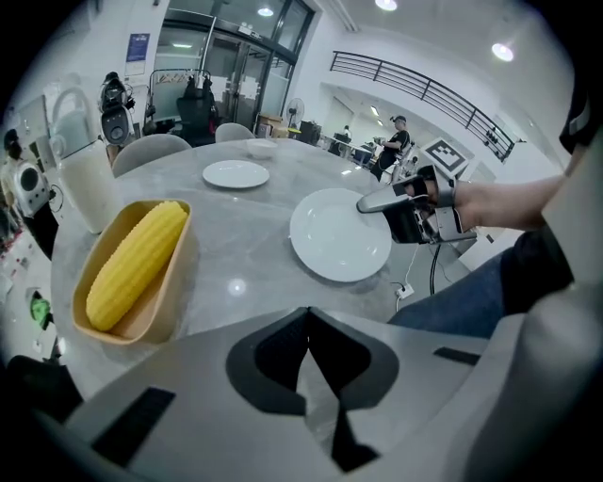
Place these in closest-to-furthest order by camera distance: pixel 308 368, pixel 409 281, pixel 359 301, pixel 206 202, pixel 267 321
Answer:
1. pixel 267 321
2. pixel 308 368
3. pixel 359 301
4. pixel 206 202
5. pixel 409 281

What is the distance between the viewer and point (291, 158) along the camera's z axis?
20.08 inches

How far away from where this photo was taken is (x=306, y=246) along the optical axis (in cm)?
19.3

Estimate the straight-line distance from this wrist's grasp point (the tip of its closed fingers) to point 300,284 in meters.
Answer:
0.062

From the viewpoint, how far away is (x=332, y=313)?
0.310ft

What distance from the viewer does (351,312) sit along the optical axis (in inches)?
6.36

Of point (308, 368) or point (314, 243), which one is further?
point (314, 243)

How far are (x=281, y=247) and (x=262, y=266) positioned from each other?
4.2cm

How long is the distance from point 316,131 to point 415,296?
450.2 centimetres

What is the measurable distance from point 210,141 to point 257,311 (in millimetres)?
2371

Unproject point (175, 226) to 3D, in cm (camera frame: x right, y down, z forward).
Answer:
(-14.0, -1.3, 12.2)

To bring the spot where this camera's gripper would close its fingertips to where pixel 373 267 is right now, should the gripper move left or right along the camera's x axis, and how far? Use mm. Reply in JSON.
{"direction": "right", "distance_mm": 87}

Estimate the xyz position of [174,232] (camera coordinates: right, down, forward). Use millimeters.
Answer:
(-141, -6, 122)

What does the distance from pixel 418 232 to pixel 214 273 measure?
29.9 cm

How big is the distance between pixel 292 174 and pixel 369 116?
538.5 centimetres

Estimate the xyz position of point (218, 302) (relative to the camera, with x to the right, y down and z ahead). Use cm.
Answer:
(-9.0, 6.6, 12.6)

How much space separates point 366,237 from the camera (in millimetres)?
201

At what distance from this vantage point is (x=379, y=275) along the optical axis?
217 millimetres

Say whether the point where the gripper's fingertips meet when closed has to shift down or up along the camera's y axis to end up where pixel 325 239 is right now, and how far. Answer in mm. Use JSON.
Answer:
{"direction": "up", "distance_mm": 52}

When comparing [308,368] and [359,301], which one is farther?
[359,301]

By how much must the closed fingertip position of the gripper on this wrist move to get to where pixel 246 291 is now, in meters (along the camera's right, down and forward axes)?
(-0.073, 0.005, 0.035)

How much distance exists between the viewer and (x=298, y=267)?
186 mm

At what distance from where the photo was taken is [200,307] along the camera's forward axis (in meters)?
0.116

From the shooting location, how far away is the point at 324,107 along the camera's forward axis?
11.874ft

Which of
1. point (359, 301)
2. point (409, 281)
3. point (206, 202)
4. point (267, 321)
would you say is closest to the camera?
point (267, 321)

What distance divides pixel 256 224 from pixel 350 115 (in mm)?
5807
